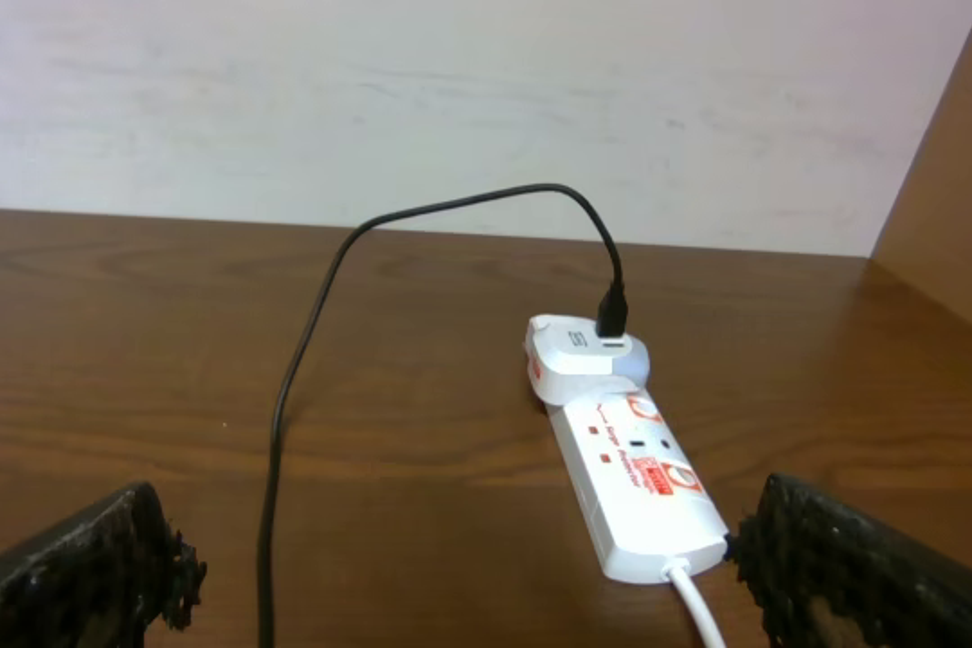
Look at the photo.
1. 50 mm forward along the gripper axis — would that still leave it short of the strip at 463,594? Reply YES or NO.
YES.
